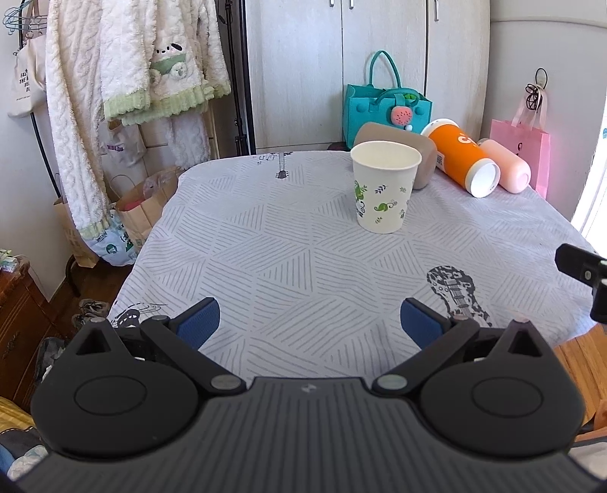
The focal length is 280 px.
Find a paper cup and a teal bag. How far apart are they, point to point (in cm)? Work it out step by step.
Paper cup: pixel (384, 167), depth ≈ 24.9 cm
Teal bag: pixel (367, 103), depth ≈ 79.7 cm
Gap across the image ≈ 36.3 cm
Depth gap = 79.7 − 24.9 = 54.8 cm
Straight-line distance = √(gap across the image² + depth gap²) = √(36.3² + 54.8²) = 65.7 cm
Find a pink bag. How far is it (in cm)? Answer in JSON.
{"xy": [530, 142], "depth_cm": 71.7}
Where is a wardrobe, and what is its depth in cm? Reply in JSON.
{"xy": [308, 48], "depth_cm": 83.4}
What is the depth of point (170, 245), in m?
0.271
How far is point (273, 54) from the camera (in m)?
0.833
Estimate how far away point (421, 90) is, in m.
0.958
